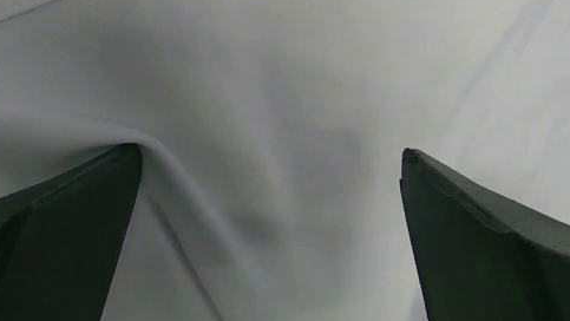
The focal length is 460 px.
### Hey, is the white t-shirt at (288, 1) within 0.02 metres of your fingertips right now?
no

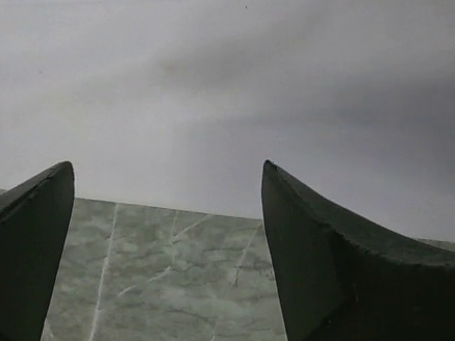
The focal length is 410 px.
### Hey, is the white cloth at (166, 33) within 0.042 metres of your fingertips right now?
no

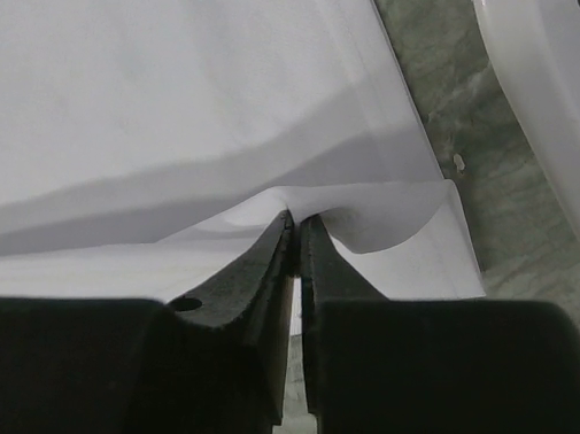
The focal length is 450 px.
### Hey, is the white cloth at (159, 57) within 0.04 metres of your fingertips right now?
no

